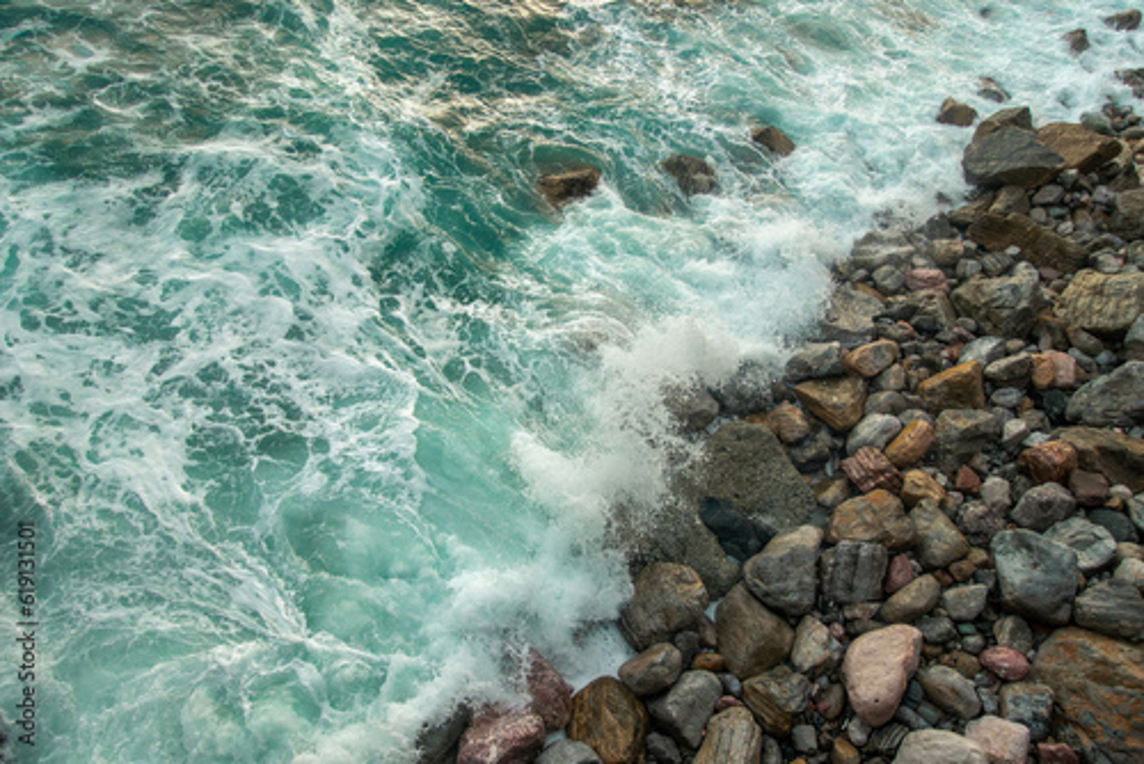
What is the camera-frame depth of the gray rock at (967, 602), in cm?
477.3
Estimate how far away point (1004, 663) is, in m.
4.430
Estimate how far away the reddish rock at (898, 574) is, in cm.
505.1
